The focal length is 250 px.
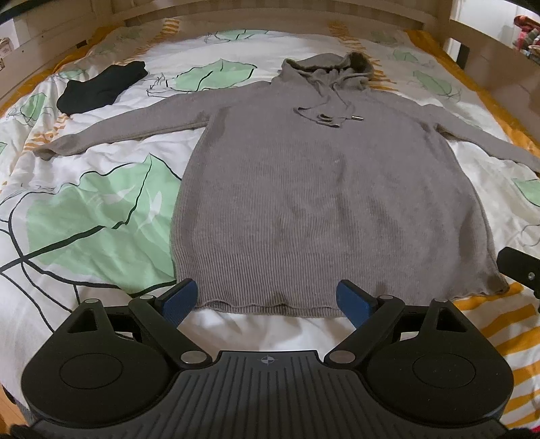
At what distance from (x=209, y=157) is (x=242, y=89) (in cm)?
23.4

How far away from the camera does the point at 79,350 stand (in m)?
0.052

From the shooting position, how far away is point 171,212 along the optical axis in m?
0.276

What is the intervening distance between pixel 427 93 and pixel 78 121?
893 millimetres

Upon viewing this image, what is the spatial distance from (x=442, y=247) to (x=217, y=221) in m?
0.255

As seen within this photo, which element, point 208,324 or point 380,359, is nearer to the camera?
point 380,359

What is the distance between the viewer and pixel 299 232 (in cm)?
25.2

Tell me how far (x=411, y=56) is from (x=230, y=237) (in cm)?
100.7

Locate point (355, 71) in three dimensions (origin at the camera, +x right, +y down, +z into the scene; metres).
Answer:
(0.224, -0.388, 0.519)

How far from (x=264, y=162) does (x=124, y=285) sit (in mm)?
223

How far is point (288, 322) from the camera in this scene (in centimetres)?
20.3

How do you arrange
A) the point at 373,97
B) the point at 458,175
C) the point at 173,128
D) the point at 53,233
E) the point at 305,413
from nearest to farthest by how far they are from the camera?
the point at 305,413 < the point at 53,233 < the point at 458,175 < the point at 173,128 < the point at 373,97

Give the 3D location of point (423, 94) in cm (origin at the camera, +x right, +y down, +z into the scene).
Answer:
(39.7, -33.2, 47.9)

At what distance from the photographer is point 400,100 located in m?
0.441

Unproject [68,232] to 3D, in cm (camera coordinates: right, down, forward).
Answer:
(-17.1, 0.6, 16.6)

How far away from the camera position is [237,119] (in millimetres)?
385

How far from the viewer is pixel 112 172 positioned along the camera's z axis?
1.036 ft

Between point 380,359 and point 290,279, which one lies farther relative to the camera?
point 290,279

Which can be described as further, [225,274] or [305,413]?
[225,274]

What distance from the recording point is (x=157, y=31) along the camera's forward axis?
89.2 centimetres

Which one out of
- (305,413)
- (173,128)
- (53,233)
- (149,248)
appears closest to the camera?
(305,413)

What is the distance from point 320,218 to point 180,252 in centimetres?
14.7

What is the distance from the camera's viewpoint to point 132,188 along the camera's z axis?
305mm
